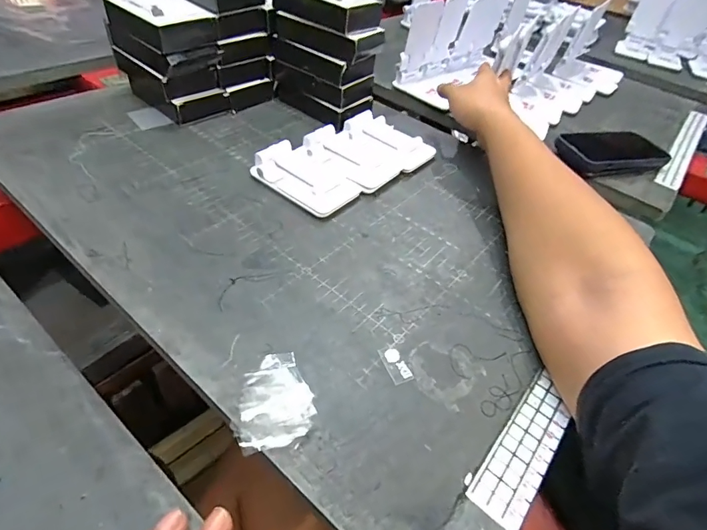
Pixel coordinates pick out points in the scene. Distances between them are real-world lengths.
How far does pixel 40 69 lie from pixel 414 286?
24.46 inches

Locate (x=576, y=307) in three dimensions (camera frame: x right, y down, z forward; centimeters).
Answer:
(15.5, 2.9, 28.5)

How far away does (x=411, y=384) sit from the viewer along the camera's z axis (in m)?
0.290

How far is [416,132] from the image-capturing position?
0.554m

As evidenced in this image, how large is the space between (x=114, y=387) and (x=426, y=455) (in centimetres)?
45.1

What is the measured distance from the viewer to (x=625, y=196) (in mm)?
515

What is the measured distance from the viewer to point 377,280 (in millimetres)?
356

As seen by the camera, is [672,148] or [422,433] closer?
[422,433]

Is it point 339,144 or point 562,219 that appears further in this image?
point 339,144

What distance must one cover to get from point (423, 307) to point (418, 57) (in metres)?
0.461

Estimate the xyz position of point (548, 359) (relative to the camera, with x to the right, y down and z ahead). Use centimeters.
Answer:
(14.0, 6.8, 29.4)

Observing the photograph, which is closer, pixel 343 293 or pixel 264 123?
pixel 343 293

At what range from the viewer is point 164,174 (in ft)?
1.405

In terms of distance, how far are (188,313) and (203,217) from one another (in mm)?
114

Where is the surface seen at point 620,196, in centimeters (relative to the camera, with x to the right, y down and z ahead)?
(33.8, -8.7, 52.0)

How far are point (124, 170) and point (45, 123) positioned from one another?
13.6cm

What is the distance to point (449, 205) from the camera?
17.61 inches

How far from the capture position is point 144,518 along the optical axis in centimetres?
21.8

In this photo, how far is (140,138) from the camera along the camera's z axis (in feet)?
1.544

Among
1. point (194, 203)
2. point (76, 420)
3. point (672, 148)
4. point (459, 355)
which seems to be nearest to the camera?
point (76, 420)

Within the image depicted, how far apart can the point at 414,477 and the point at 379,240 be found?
8.27 inches

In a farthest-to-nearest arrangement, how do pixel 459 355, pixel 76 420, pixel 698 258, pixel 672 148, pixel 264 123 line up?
pixel 698 258 > pixel 672 148 > pixel 264 123 > pixel 459 355 > pixel 76 420

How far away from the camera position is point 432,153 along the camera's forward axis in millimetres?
499
